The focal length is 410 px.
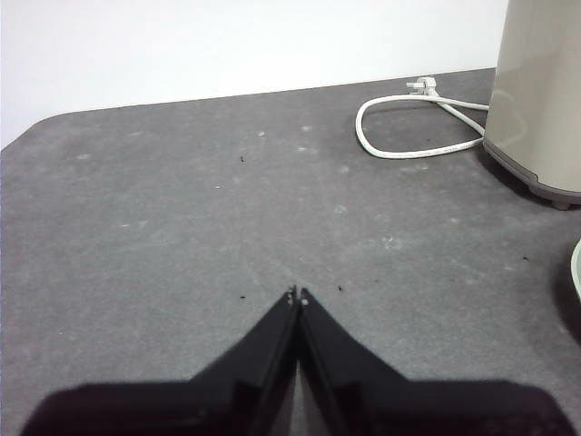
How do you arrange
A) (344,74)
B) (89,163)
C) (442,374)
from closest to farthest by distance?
1. (442,374)
2. (89,163)
3. (344,74)

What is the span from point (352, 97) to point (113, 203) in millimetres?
418

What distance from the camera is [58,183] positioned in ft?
1.596

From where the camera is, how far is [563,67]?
1.041ft

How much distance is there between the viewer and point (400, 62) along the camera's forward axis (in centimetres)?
74.9

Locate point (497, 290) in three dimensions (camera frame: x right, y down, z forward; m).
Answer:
(0.142, 0.051, 0.293)

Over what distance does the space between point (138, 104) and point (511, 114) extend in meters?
0.588

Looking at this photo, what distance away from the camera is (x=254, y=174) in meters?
0.471

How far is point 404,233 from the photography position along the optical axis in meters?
0.356

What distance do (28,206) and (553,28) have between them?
51.9 centimetres

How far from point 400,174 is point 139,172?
30.6cm

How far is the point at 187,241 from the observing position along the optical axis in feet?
1.214

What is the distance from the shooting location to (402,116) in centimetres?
59.2

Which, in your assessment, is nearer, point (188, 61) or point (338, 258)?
point (338, 258)

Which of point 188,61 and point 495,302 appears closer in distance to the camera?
point 495,302

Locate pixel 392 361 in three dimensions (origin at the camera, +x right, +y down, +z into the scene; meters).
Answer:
(0.058, 0.086, 0.251)

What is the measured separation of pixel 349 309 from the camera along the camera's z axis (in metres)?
0.288
